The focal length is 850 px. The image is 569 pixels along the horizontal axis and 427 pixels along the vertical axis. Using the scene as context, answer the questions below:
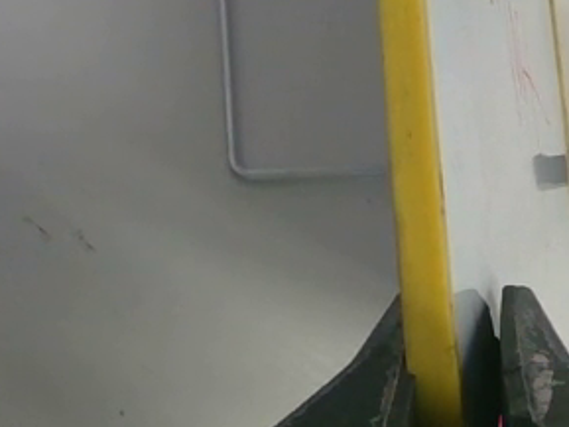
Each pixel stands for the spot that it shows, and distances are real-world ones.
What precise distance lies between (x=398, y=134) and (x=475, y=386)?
0.036m

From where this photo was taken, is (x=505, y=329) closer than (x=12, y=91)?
Yes

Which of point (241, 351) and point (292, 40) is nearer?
point (241, 351)

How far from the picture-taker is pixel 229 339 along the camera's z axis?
34.1 centimetres

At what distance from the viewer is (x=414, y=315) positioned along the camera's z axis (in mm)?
110

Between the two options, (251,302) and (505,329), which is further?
(251,302)

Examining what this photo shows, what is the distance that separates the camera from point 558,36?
0.399 m

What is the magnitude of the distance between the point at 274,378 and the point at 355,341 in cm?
3.5

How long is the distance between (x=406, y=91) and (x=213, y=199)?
0.800 ft

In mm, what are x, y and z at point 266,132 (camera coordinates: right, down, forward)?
(-6, -34, 363)

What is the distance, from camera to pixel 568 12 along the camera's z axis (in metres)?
0.406

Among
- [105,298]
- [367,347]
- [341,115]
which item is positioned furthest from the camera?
[341,115]

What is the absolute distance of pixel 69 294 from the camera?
1.099ft

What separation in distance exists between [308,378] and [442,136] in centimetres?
24.2

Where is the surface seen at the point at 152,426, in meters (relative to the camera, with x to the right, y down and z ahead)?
(-0.046, 0.077, 0.328)

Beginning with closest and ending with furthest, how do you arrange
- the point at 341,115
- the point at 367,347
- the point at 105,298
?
1. the point at 367,347
2. the point at 105,298
3. the point at 341,115

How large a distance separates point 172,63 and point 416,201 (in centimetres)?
26.6

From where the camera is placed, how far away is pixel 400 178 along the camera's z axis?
0.366ft

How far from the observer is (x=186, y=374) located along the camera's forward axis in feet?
1.097

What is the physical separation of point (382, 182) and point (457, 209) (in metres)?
0.252

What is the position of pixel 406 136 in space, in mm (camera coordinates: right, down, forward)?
(16, -10, 112)

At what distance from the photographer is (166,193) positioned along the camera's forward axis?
1.147 feet

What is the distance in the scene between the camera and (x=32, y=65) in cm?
35.2
